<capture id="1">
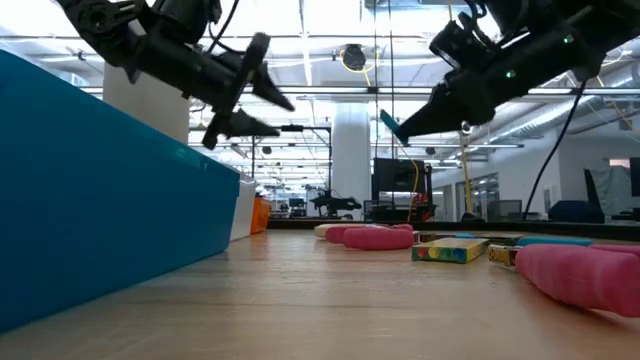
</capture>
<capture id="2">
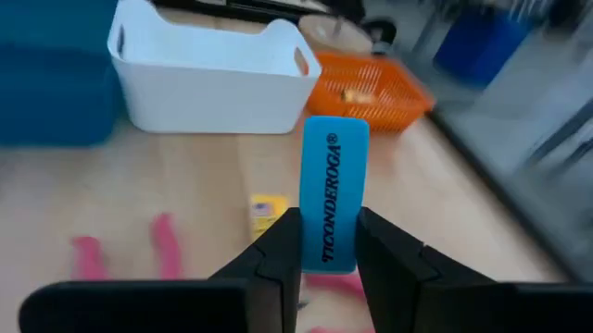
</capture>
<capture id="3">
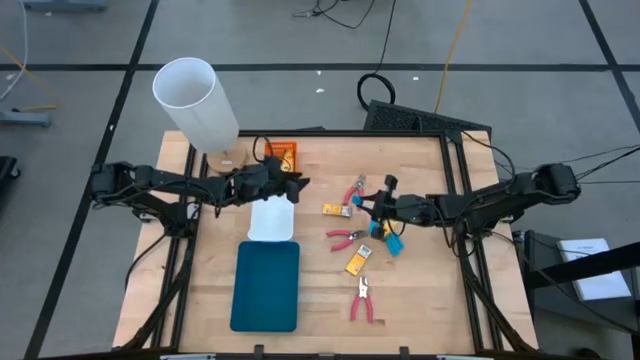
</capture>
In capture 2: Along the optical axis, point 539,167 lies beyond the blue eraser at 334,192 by 2110 mm.
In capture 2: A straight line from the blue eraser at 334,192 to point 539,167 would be 2762 mm long.
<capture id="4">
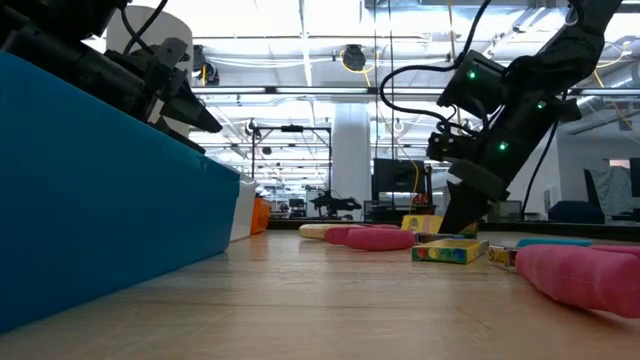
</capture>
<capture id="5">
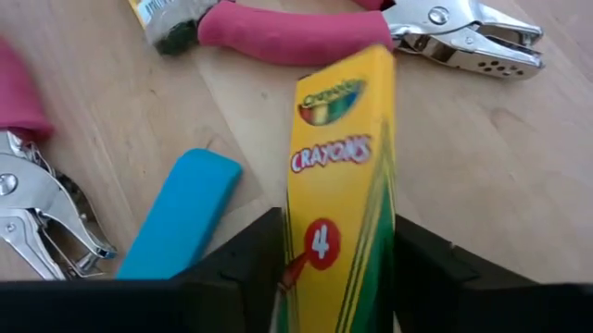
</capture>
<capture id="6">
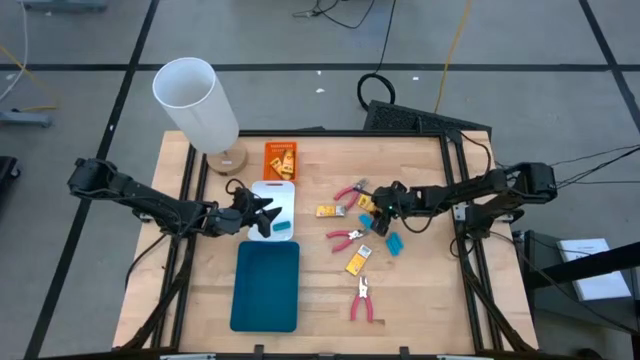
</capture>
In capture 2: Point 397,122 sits 394 mm from the camera.
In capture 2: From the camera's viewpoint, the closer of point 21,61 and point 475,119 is point 21,61.
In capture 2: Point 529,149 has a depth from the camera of 2357 mm.
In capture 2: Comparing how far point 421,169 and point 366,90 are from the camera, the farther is point 366,90.
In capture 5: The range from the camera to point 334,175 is 91 mm.
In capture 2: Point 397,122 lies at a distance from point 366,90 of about 92 mm.
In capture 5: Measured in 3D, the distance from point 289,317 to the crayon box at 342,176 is 46 mm.
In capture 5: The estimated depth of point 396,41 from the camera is 115 mm.
